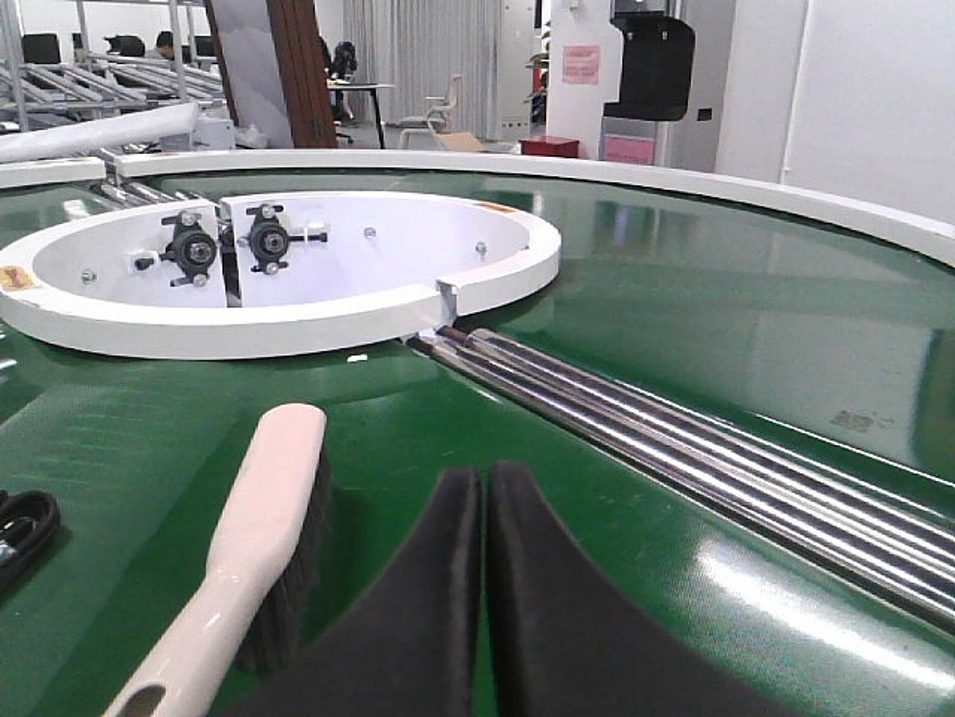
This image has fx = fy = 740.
(1) How far off are the gripper fingertips from the broom? Report lengths in millimetres. Number only.
Solution: 188
